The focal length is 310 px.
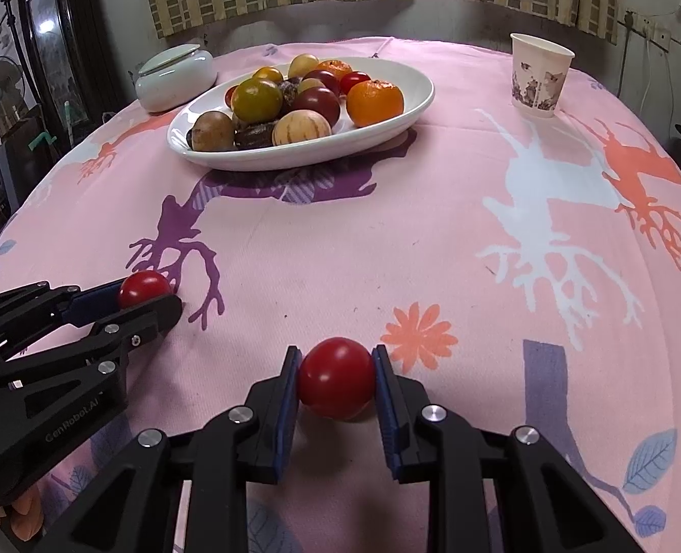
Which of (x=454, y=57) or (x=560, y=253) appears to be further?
(x=454, y=57)

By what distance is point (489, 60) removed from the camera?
0.356 metres

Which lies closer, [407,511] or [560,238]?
[407,511]

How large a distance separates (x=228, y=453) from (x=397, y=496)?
71 mm

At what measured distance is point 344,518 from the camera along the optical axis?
9.2 centimetres

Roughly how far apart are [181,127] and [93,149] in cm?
24.9

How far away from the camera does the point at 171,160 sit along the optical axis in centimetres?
26.1

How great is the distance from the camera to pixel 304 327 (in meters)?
0.143

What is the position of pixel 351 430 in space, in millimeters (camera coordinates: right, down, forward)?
(4, 61, 113)

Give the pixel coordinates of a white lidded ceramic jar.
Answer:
(175, 77)

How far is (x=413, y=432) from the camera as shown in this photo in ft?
0.244

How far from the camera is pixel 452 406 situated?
11.4cm

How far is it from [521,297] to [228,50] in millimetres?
1244

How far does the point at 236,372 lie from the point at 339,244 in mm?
87

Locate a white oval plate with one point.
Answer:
[419, 97]

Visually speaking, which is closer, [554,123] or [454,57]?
[554,123]

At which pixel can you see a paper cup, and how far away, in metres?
(539,75), 0.216 metres

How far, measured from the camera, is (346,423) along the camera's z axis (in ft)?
0.377

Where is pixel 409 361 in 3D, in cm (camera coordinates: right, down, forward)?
(2.9, 3.6, 12.8)

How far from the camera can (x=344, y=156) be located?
0.205m
